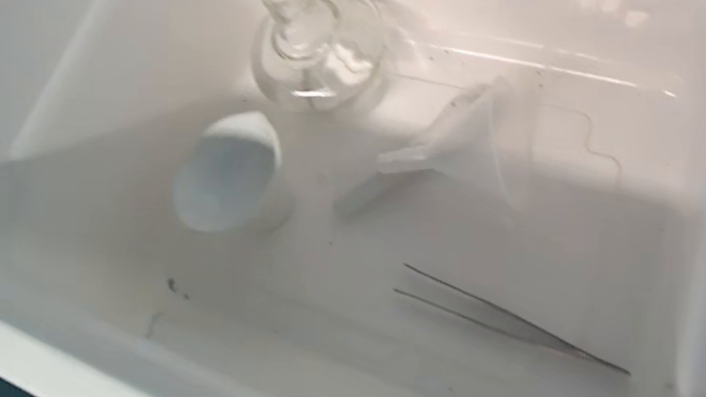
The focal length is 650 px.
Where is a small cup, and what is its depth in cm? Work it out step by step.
Position in the image: (226, 176)
Edges: (232, 114), (232, 231)
Span in the image = 231 - 114 = 117 px
Real span: about 6.1 cm
Depth = focal length * real span / span in the image = 650 * 6.1 / 117 = 33.9 cm
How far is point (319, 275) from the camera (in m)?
0.36
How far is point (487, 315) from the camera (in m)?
0.33
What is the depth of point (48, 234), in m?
0.31
